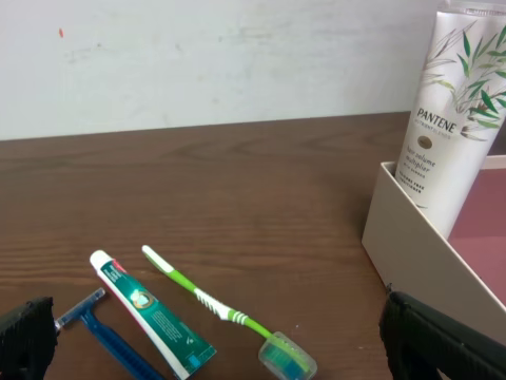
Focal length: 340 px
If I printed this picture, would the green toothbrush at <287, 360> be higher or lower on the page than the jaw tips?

lower

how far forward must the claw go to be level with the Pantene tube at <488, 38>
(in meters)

0.143 meters

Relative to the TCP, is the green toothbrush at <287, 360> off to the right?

yes

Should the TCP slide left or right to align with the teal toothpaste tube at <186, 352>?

left

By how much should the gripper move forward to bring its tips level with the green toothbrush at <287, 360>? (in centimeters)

9.0 centimeters

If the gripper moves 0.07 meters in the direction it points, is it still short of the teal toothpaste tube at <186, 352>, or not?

yes

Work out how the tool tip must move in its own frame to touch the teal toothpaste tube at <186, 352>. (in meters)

left: 0.017 meters, down: 0.144 meters, forward: 0.102 meters

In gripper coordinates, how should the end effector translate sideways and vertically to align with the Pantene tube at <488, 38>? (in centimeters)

right: 16.1 centimeters, up: 6.5 centimeters

